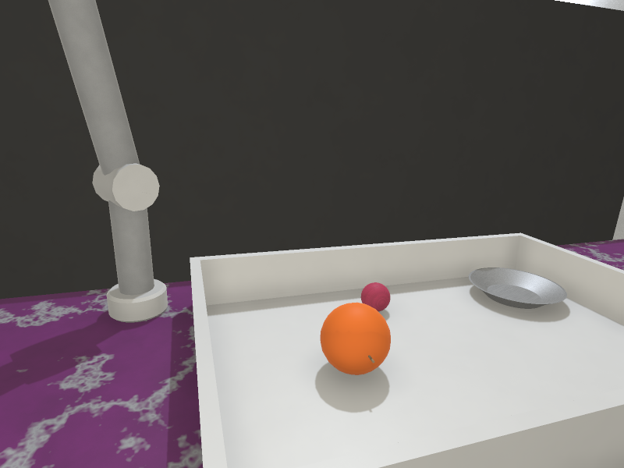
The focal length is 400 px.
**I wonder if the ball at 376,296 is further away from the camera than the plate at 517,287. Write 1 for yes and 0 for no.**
0

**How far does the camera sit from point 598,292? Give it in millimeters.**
602

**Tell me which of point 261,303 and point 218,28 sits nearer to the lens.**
point 261,303

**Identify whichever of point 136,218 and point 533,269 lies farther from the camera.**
point 533,269

